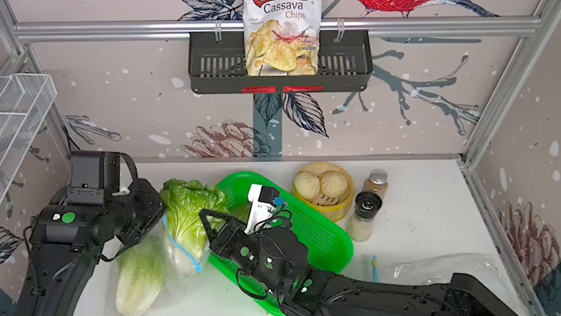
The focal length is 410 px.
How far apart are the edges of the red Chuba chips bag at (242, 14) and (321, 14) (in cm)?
16.7
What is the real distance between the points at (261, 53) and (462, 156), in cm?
75.9
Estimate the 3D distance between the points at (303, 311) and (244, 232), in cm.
16.4
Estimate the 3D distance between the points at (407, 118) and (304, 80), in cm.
45.5
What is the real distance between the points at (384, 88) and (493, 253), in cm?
50.5
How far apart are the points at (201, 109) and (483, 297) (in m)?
0.864
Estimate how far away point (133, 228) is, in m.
0.631
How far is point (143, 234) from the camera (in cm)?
68.5
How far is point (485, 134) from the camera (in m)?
1.196
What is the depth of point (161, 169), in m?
1.252
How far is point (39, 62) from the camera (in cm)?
102.5
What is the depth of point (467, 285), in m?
0.507
